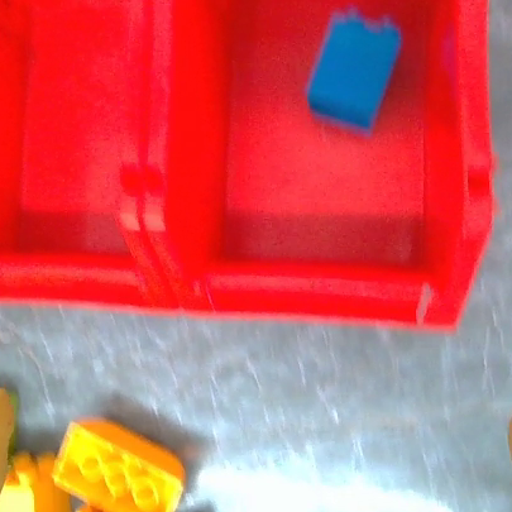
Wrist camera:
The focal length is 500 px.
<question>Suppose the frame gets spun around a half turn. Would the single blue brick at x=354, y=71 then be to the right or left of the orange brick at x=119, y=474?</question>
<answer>Left</answer>
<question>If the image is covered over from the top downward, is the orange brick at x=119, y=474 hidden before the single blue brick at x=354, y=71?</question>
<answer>No</answer>
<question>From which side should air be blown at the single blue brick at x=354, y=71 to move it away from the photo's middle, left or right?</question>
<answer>Left</answer>
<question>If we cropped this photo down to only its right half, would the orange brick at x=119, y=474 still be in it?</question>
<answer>No</answer>
